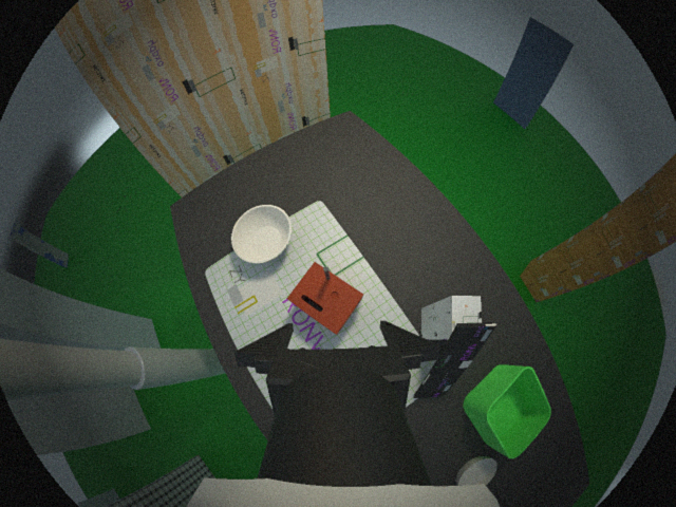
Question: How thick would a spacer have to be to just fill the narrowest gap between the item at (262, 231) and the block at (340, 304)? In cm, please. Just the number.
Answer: 5.6

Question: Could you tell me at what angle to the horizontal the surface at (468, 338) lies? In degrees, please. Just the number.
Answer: 51

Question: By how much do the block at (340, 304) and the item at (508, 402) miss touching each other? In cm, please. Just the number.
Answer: 24.3

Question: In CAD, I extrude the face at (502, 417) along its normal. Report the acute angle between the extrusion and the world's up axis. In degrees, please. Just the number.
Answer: 0

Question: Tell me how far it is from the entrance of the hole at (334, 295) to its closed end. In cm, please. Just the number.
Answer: 0.4

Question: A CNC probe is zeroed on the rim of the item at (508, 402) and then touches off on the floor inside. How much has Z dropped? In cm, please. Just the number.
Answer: 7.0

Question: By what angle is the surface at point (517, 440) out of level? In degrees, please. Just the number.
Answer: 90

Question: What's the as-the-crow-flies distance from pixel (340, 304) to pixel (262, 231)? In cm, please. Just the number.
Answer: 19.8

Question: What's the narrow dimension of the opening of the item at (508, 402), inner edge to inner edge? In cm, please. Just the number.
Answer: 10.3

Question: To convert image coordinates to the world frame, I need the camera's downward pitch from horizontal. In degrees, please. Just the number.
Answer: 69

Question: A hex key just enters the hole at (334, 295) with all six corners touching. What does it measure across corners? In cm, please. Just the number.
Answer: 1.0

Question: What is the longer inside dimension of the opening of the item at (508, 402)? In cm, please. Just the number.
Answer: 13.5

